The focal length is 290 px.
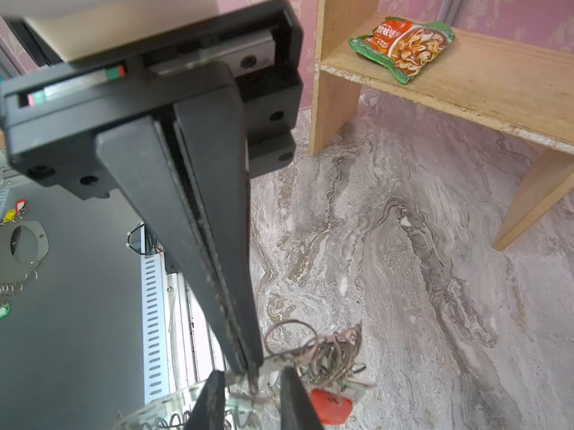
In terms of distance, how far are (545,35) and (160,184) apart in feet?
2.750

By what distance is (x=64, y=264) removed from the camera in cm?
54.3

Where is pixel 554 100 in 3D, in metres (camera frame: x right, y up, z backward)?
(0.353, 0.144, -0.441)

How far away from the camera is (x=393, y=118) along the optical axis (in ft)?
2.503

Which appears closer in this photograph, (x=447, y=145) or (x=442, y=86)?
(x=442, y=86)

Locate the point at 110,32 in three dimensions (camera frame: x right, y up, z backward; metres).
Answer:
(-0.053, 0.051, -0.081)

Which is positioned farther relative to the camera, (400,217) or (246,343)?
(400,217)

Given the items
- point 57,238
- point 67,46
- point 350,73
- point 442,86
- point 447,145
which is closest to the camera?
point 67,46

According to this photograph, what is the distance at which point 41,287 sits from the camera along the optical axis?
51.6 centimetres

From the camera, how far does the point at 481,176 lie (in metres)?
0.656

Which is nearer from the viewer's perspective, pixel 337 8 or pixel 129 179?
pixel 129 179

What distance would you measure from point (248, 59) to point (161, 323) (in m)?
0.493

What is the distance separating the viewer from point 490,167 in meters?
0.667

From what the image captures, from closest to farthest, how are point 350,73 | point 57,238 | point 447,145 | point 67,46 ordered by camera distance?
point 67,46
point 350,73
point 57,238
point 447,145

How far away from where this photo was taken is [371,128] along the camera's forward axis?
74.5 centimetres

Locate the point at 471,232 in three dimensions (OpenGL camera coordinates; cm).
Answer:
(33.3, -3.0, -58.2)

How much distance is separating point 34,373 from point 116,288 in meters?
0.174

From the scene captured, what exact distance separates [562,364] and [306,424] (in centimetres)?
56.7

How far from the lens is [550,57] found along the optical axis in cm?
49.5

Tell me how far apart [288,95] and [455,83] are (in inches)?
17.89

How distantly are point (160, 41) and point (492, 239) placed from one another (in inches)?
25.08

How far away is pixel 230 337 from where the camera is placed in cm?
8.7

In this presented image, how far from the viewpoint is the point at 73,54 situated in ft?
0.267
